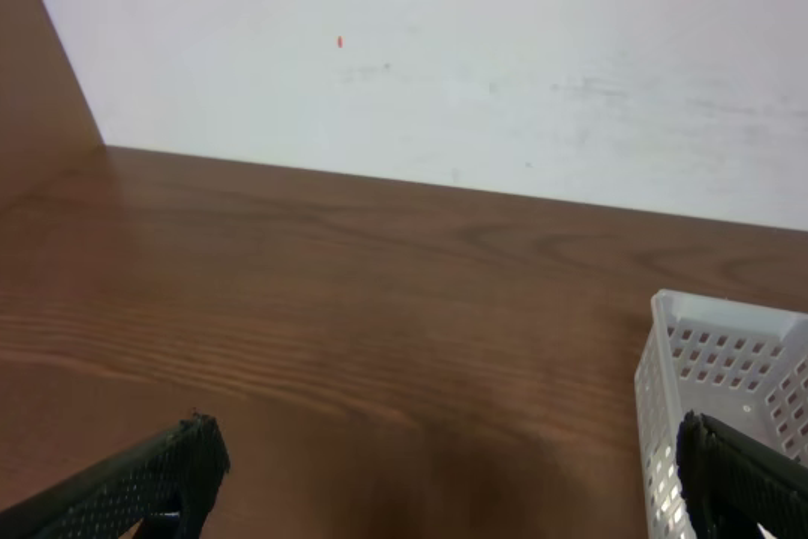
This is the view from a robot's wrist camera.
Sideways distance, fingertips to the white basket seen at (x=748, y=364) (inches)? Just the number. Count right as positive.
+9.5
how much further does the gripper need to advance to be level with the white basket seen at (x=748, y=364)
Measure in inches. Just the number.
9.5
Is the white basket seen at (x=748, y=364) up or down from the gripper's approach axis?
down
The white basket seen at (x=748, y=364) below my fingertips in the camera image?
no
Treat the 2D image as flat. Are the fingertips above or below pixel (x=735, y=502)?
above
